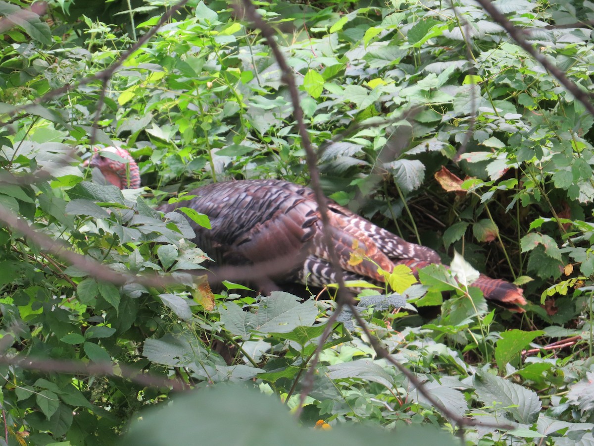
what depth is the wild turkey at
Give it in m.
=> 1.74
